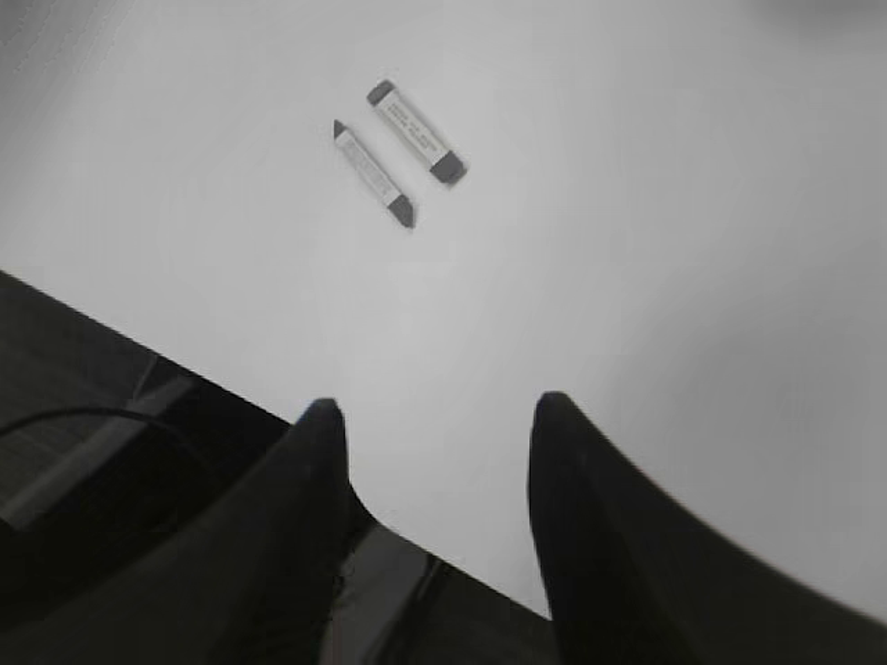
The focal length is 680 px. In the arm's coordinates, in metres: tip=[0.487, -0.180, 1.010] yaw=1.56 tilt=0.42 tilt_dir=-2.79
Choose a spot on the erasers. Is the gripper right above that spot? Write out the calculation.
Erasers: at (417, 132)
Where the gripper would land: (499, 338)
Offset right in the image ≈ -0.041 m
Offset up in the image ≈ 0.105 m
Image right, in the arm's axes = (cos(yaw), sin(yaw)) = (cos(1.56), sin(1.56)) = (0.011, 1.000)
Image up, in the arm's axes = (-sin(yaw), cos(yaw)) = (-1.000, 0.011)
Move = offset right * image right + offset up * image up = -0.041 * (0.011, 1.000) + 0.105 * (-1.000, 0.011) = (-0.105, -0.040) m
Goal = tip + move = (0.487, -0.180) + (-0.105, -0.040) = (0.382, -0.220) m
Length of the move = sqrt((-0.105)^2 + (-0.040)^2) = 0.112 m
Lined up (within 0.02 m)? 0.112 >= 0.02, so no
